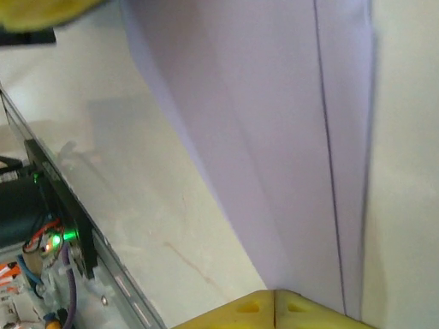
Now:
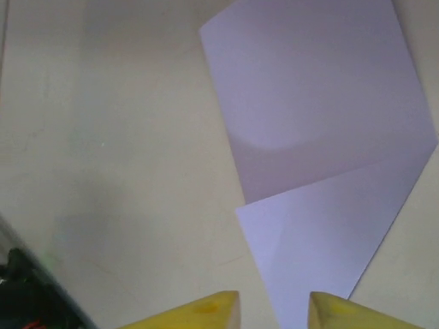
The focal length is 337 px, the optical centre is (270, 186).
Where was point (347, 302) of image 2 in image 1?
on the gripper
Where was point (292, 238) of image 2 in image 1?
[354, 88]
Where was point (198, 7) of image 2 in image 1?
out of view
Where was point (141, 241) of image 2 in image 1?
[107, 122]
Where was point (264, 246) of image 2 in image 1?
[282, 116]
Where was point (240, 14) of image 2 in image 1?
out of view
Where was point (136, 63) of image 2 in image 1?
out of view
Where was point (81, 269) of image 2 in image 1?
[73, 164]
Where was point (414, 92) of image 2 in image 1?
out of view
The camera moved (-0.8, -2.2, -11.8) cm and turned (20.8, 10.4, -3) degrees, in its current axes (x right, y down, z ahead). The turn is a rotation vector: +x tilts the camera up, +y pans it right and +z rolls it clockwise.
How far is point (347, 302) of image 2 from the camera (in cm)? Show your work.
Match in image 1: it moves with the camera, so can't triangulate
Estimated depth: about 8.2 cm
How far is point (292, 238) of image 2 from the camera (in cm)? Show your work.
Match in image 1: (354, 88)
Lens distortion: small
Corrected for the turn = (354, 88) rotated by (-20.8, -10.4, 3) degrees = (290, 217)
Parallax in y = 217 - 238 = -21 px
Pixels from centre = 217 - 186 = 31 px
Depth = (focal length * move down - pixels from centre * move ahead) / parallax = (337 * (-2.2) - 31 * (-11.8)) / (-21) = (-741.4 - (-365.8)) / (-21) = -375.6 / (-21) = 17.9 cm
